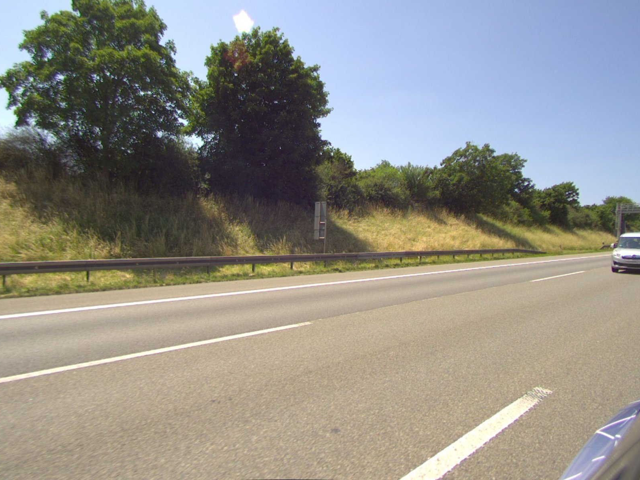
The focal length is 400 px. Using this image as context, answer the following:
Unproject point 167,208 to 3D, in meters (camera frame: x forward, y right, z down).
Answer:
(20.41, -8.07, -1.59)

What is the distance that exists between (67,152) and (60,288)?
45.3 feet

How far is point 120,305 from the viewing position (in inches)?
328

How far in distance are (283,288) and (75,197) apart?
12.0 metres

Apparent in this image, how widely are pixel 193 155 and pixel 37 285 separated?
612 inches

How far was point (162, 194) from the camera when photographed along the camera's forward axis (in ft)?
72.3

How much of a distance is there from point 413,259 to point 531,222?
36284mm

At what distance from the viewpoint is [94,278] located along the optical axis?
11.4 m

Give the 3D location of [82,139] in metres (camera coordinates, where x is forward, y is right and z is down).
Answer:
(21.45, -13.41, -5.45)

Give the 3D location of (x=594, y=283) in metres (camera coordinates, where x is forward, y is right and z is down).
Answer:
(13.74, 8.96, 1.37)

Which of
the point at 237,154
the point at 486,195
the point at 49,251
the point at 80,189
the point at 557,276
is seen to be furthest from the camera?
the point at 486,195

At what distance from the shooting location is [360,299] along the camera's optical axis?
376 inches

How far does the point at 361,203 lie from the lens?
35378 mm

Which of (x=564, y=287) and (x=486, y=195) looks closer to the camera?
(x=564, y=287)

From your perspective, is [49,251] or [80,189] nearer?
[49,251]

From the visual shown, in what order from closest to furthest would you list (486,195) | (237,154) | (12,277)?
1. (12,277)
2. (237,154)
3. (486,195)

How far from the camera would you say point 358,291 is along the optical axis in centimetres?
1106

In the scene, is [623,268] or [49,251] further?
[623,268]

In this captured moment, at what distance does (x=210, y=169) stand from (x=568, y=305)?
20875 millimetres

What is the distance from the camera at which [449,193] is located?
4687cm

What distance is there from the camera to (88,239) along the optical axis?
14.8 metres

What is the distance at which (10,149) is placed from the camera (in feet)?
58.7

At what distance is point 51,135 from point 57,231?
29.5 ft
